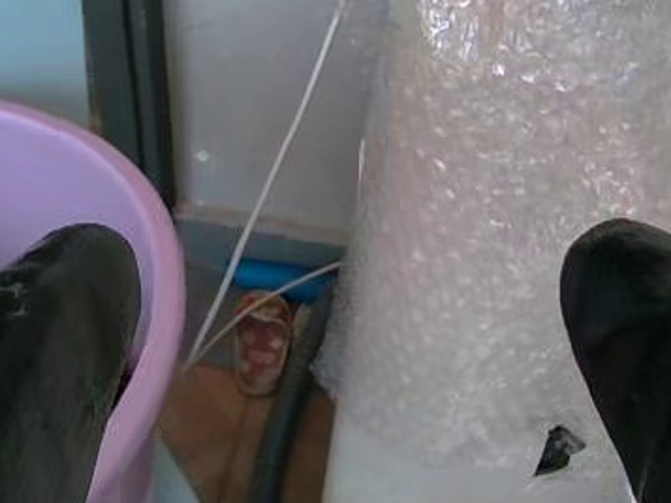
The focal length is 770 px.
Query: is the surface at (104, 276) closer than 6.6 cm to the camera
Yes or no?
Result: no
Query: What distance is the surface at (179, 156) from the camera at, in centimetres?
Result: The depth is 104.1 cm.
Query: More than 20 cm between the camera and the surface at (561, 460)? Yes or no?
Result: yes
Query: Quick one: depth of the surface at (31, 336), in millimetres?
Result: Around 68 mm.
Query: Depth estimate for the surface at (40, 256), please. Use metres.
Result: Maybe 0.084 m.
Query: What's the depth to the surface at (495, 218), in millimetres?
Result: About 320 mm from the camera.
